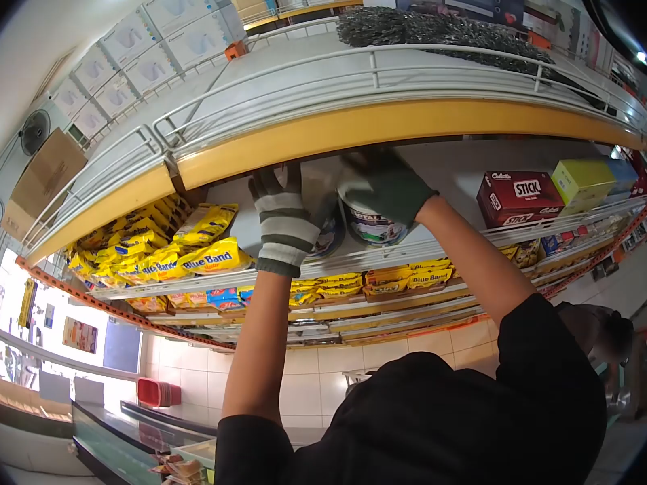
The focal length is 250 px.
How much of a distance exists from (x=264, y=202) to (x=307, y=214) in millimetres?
75

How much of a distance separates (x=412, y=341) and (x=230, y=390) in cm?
200.3

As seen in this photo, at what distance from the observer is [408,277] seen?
0.701m

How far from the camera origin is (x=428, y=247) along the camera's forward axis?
51.8 centimetres

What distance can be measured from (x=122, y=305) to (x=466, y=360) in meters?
2.431

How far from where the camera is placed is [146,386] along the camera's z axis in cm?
172.9

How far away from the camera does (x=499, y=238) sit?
0.494 m

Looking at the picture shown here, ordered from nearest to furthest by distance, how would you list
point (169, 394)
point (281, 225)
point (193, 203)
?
point (281, 225) < point (193, 203) < point (169, 394)

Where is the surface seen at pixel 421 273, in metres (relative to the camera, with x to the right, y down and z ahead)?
(0.291, 0.090, 0.693)

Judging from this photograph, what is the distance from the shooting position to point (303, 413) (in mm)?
1601

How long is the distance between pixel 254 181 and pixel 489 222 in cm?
51.8

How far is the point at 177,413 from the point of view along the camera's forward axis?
1.751 metres

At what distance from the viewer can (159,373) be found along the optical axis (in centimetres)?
214.3

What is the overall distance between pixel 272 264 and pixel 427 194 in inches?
10.79

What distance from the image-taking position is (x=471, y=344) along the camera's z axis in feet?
5.701

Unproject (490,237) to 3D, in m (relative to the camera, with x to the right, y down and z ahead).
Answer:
(0.401, -0.013, 0.498)

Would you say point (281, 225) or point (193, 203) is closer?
point (281, 225)

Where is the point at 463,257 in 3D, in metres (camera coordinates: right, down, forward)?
(0.227, 0.022, 0.356)

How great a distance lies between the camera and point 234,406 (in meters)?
0.281

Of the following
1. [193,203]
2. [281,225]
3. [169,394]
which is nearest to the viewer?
[281,225]

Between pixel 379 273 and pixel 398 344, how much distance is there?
1.523 metres

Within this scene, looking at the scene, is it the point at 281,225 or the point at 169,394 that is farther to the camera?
the point at 169,394
